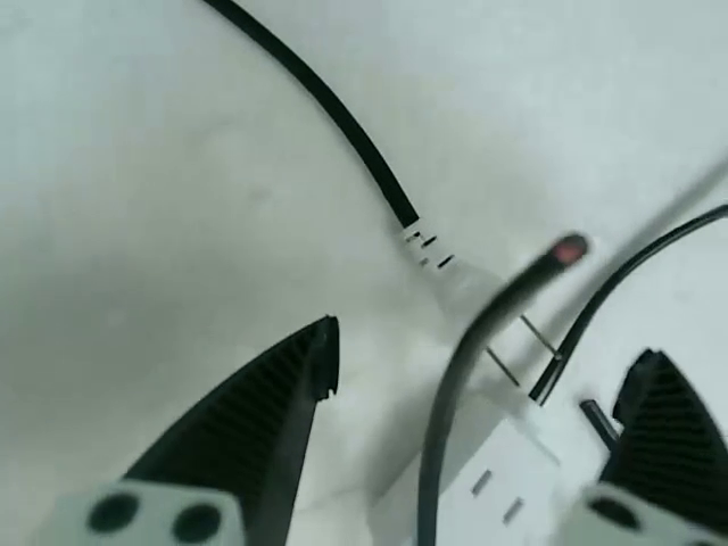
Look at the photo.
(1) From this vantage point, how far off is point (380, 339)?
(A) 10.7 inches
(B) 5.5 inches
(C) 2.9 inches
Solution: B
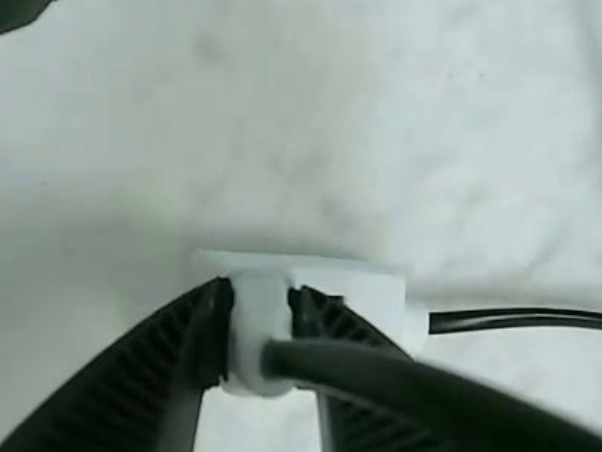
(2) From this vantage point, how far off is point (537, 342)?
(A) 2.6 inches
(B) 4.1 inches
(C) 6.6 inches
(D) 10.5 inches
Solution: C
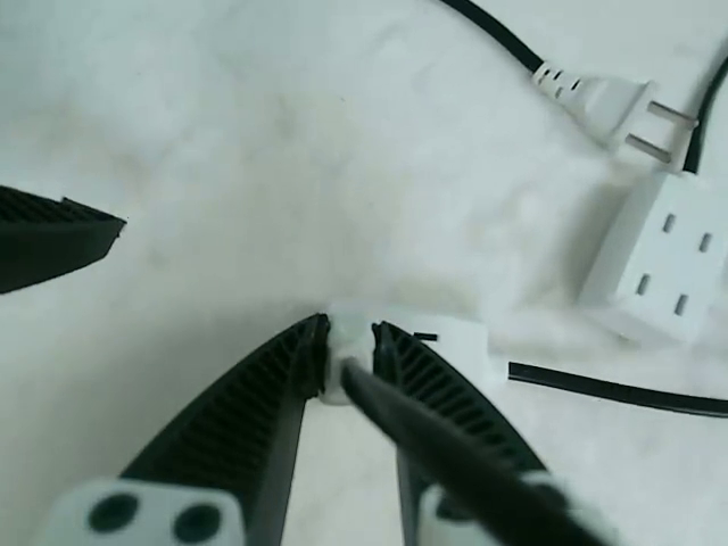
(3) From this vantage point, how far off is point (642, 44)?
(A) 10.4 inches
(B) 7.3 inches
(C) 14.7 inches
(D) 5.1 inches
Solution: B
